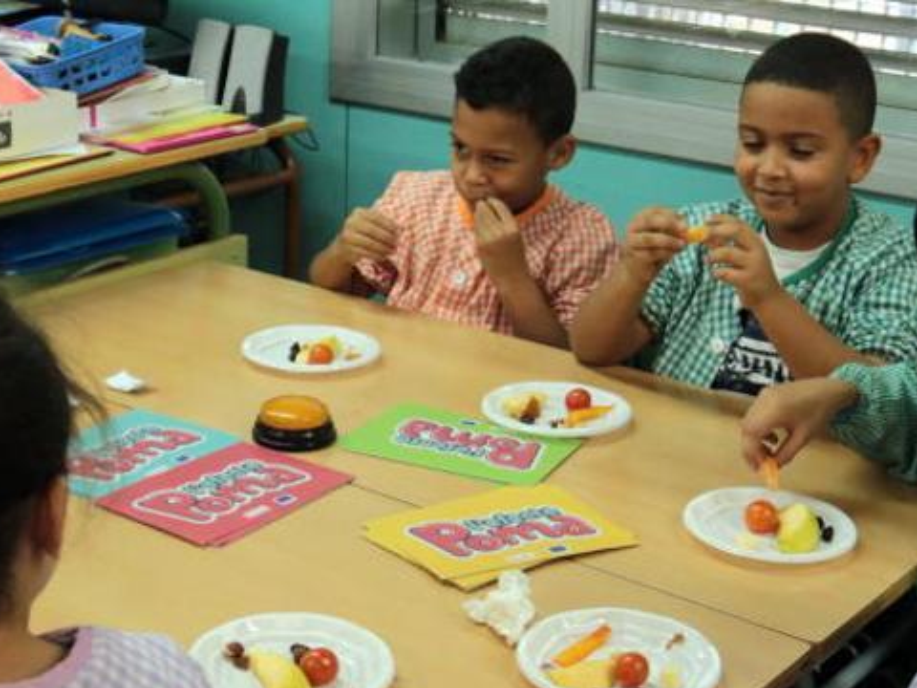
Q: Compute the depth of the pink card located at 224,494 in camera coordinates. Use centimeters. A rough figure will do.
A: approx. 253 cm
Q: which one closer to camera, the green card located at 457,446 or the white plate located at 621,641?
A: the white plate
